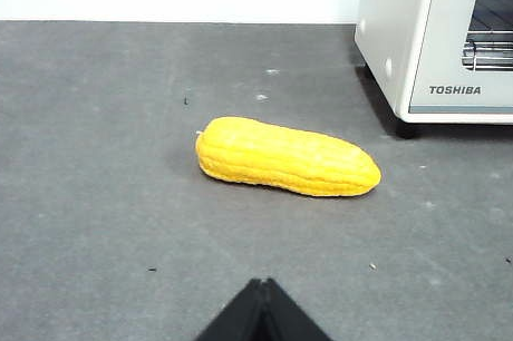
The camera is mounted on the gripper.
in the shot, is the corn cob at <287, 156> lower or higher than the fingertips higher
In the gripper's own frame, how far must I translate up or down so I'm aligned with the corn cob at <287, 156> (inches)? 1.1 inches down
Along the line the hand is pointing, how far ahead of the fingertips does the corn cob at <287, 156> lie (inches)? 9.2 inches
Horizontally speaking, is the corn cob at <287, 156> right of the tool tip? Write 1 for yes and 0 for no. 1
